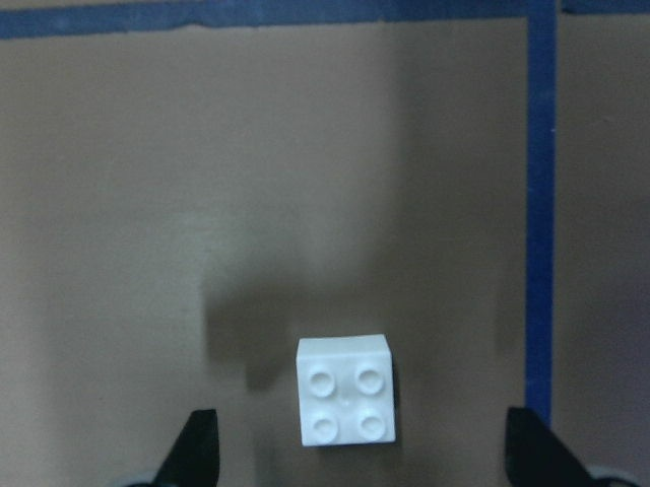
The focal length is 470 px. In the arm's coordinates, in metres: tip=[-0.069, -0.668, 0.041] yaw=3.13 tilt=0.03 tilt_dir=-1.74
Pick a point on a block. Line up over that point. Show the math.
Block: pixel (343, 372)
Where the gripper would land: (363, 412)
Offset right in the image ≈ -0.006 m
Offset up in the image ≈ 0.013 m
Image right, in the arm's axes = (cos(yaw), sin(yaw)) = (cos(3.13), sin(3.13)) = (-1.000, 0.012)
Image up, in the arm's axes = (-sin(yaw), cos(yaw)) = (-0.012, -1.000)
Move = offset right × image right + offset up × image up = -0.006 × (-1.000, 0.012) + 0.013 × (-0.012, -1.000) = (0.006, -0.013) m
Target = tip + move = (-0.069, -0.668) + (0.006, -0.013) = (-0.063, -0.681) m
Length of the move = √(0.006² + (-0.013)²) = 0.014 m
Lined up already (within 0.02 m)? 0.014 < 0.02, so yes
